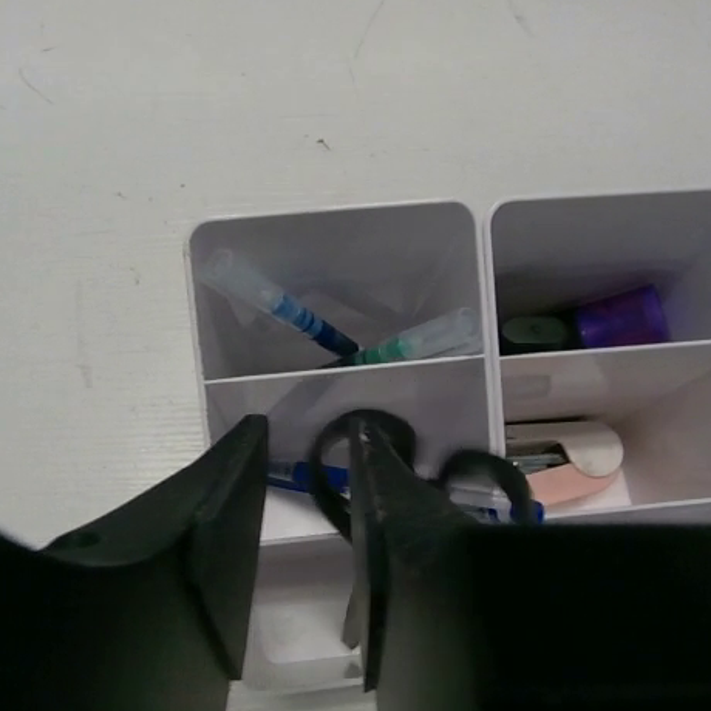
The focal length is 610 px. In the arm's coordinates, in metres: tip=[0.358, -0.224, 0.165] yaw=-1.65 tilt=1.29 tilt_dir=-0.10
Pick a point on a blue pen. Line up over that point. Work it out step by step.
Blue pen: pixel (294, 478)
Spot straight below the gripper: (299, 523)
Error right in the picture: about -0.002 m
Error up in the picture: about 0.017 m
Picture right, in the arm's axes = (cos(yaw), sin(yaw)) = (cos(-1.65), sin(-1.65)) = (-0.079, -0.997)
Picture up, in the arm's axes = (-sin(yaw), cos(yaw)) = (0.997, -0.079)
Move = error right * picture right + error up * picture up = -0.002 * (-0.079, -0.997) + 0.017 * (0.997, -0.079) = (0.017, 0.001) m
Goal = tip + move = (0.358, -0.224) + (0.017, 0.001) = (0.375, -0.223) m
Length of the move = sqrt(0.017^2 + 0.001^2) = 0.017 m
Lined up already (within 0.02 m)? 0.017 < 0.02, so yes
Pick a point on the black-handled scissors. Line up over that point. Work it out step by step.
Black-handled scissors: pixel (487, 478)
Spot straight below the gripper: (299, 523)
Error right in the picture: about 0.061 m
Error up in the picture: about 0.001 m
Picture right, in the arm's axes = (cos(yaw), sin(yaw)) = (cos(-1.65), sin(-1.65)) = (-0.079, -0.997)
Picture up, in the arm's axes = (-sin(yaw), cos(yaw)) = (0.997, -0.079)
Move = error right * picture right + error up * picture up = 0.061 * (-0.079, -0.997) + 0.001 * (0.997, -0.079) = (-0.004, -0.061) m
Goal = tip + move = (0.358, -0.224) + (-0.004, -0.061) = (0.354, -0.285) m
Length of the move = sqrt((-0.004)^2 + (-0.061)^2) = 0.061 m
Lined up already (within 0.02 m)? 0.061 >= 0.02, so no
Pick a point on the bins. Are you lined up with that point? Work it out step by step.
Bins: pixel (340, 215)
Spot straight below the gripper: (299, 523)
Error right in the picture: about 0.010 m
Error up in the picture: about 0.078 m
Picture right, in the arm's axes = (cos(yaw), sin(yaw)) = (cos(-1.65), sin(-1.65)) = (-0.079, -0.997)
Picture up, in the arm's axes = (-sin(yaw), cos(yaw)) = (0.997, -0.079)
Move = error right * picture right + error up * picture up = 0.010 * (-0.079, -0.997) + 0.078 * (0.997, -0.079) = (0.077, -0.016) m
Goal = tip + move = (0.358, -0.224) + (0.077, -0.016) = (0.435, -0.240) m
Length of the move = sqrt(0.077^2 + (-0.016)^2) = 0.079 m
Lined up (within 0.02 m)? 0.079 >= 0.02, so no
